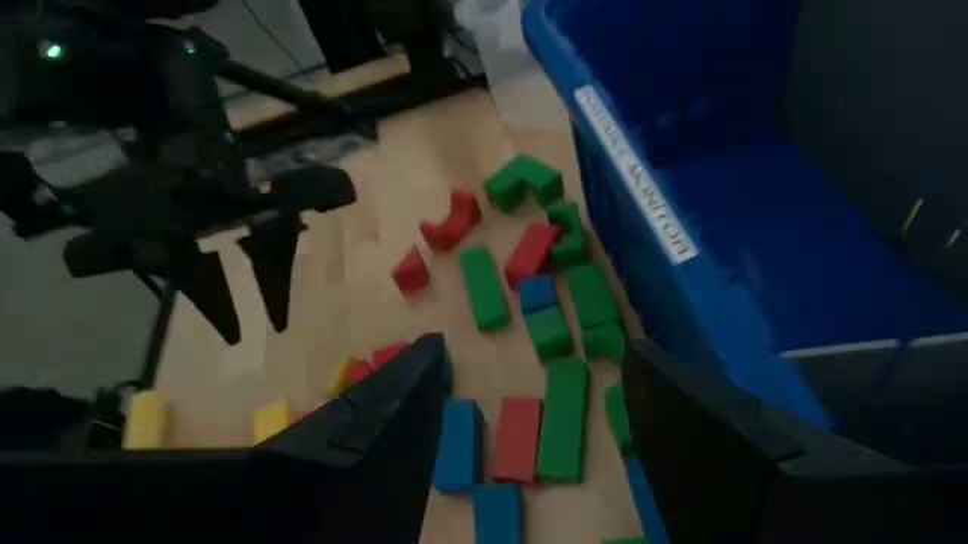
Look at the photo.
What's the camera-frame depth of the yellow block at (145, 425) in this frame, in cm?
42.1 centimeters

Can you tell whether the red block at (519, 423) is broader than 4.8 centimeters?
no

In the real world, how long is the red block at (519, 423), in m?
0.059 meters

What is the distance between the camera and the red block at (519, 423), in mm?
361 millimeters

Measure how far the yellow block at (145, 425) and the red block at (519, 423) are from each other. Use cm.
32.5 centimeters

